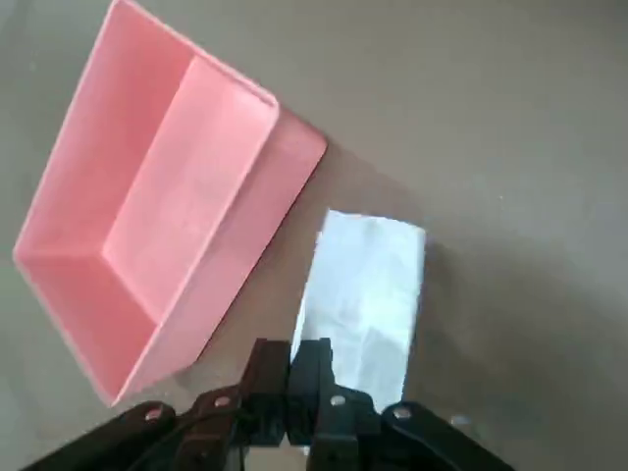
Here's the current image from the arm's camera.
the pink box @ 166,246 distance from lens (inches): 18.3
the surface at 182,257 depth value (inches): 17.8
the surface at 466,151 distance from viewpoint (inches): 12.2
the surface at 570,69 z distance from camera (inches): 10.9
